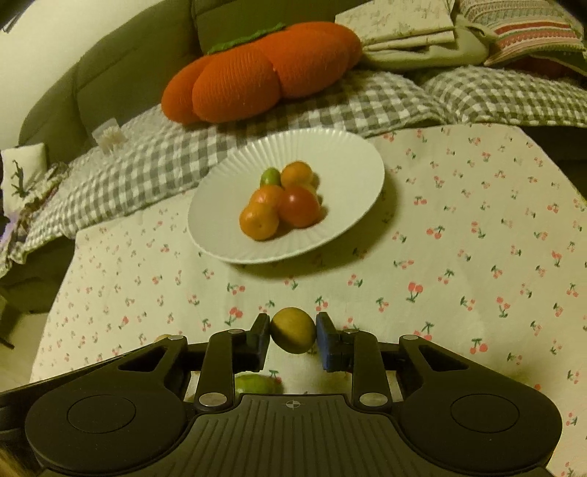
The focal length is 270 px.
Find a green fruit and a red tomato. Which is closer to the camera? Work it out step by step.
Green fruit: at (292, 328), depth ≈ 12.7 cm
Red tomato: at (298, 209), depth ≈ 24.1 cm
Depths: 12.7 < 24.1
Answer: green fruit
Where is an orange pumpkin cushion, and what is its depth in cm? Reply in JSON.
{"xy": [237, 83], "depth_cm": 30.4}
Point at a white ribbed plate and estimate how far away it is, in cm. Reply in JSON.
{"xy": [347, 164], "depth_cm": 28.4}
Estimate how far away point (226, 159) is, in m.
0.335
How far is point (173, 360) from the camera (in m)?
0.073
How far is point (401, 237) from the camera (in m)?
0.235
